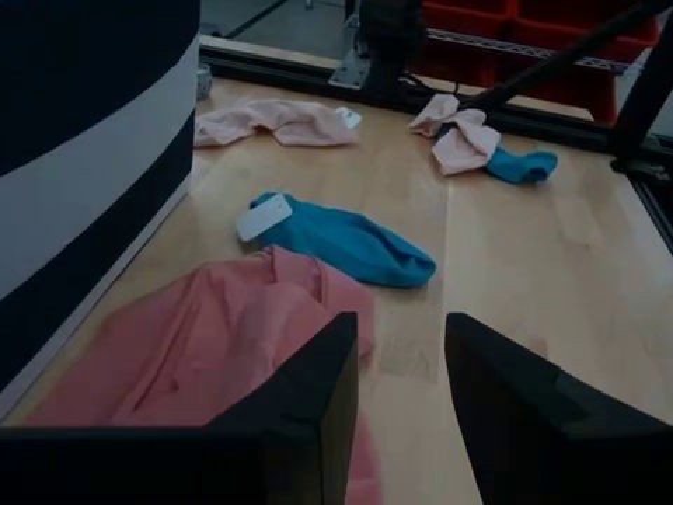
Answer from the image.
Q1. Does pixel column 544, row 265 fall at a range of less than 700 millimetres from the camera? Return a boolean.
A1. True

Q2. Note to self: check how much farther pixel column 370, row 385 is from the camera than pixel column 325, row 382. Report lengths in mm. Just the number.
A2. 238

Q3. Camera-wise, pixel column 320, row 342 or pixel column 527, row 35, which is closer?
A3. pixel column 320, row 342

